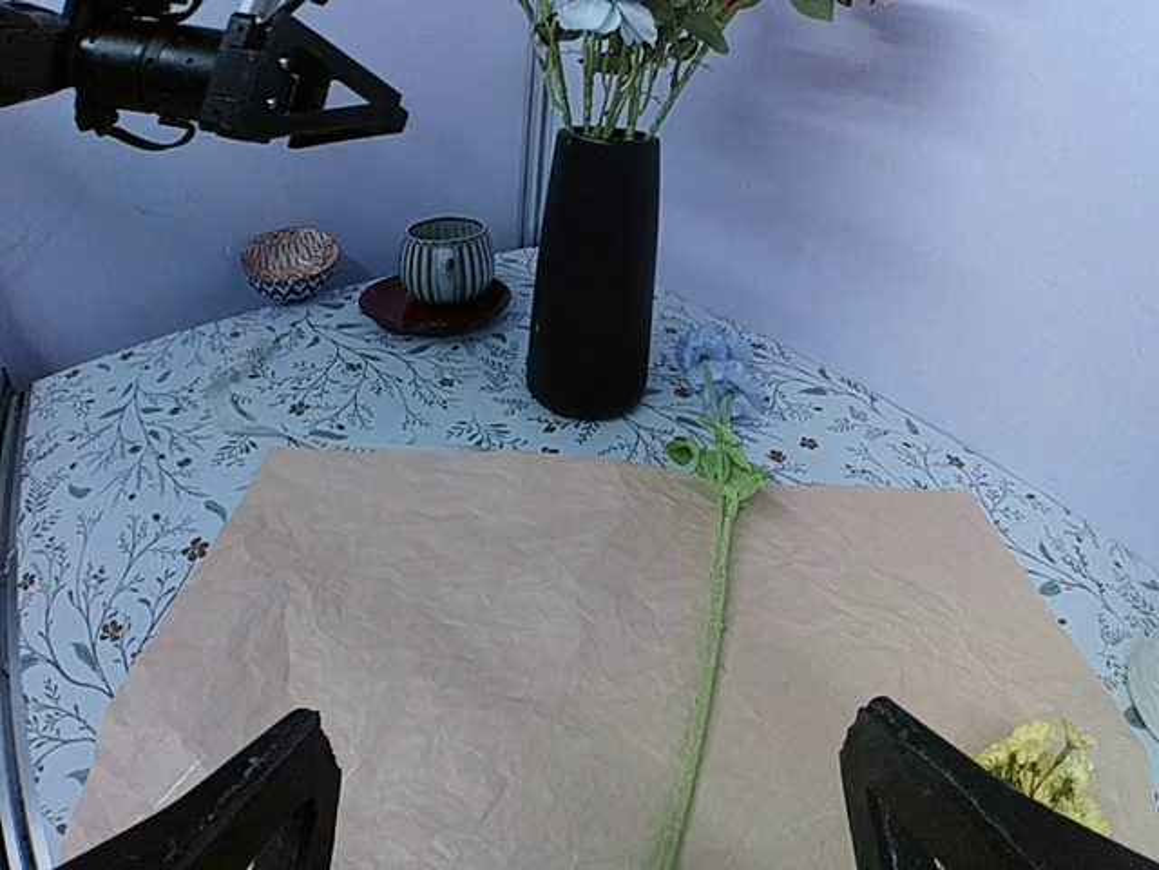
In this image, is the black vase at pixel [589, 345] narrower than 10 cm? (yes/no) Yes
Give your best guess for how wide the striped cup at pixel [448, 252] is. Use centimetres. 9 cm
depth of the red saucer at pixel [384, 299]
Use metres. 0.61 m
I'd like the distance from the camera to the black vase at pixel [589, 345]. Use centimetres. 44 cm
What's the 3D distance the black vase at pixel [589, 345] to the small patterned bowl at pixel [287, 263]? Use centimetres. 40 cm
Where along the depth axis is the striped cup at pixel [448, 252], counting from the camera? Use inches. 22 in
